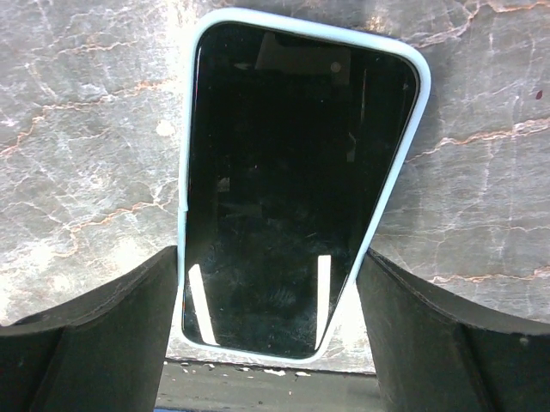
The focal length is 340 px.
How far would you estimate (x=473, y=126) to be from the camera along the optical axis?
0.116 meters

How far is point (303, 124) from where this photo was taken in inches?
4.50

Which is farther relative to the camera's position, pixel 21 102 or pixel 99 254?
pixel 99 254

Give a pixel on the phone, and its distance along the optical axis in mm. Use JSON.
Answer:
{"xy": [284, 180], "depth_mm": 124}

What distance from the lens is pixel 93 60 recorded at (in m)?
0.119

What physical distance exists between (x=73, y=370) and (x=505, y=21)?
143mm

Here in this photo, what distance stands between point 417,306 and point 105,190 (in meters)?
0.133

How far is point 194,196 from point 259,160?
0.096 feet

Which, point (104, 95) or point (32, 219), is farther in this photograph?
point (32, 219)

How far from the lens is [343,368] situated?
0.198 meters

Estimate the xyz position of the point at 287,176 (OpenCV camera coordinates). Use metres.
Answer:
(0.005, -0.011, 0.124)

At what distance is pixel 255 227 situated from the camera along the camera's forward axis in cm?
13.5

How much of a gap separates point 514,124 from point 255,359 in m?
0.177

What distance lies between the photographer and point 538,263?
0.143m

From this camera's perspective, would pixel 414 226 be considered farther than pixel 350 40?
Yes

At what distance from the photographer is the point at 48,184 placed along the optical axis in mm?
151

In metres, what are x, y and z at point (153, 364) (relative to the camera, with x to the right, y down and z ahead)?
(-0.039, 0.051, 0.109)

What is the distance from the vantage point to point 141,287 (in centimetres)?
10.0
